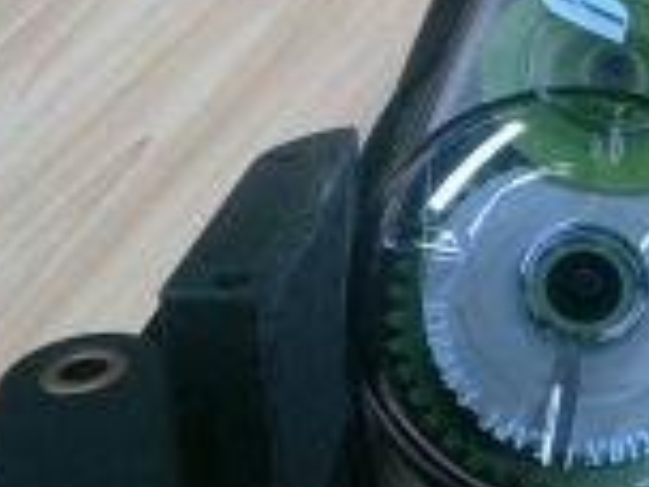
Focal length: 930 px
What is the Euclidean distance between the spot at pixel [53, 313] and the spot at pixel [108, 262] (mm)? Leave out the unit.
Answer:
18
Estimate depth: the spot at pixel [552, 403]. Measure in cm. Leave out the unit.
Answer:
9.1
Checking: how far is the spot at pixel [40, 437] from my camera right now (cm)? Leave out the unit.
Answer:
6.8
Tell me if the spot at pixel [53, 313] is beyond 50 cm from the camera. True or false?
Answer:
false
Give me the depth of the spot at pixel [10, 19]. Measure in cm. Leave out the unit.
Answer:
32.1
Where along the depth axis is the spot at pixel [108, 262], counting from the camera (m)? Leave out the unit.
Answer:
0.262
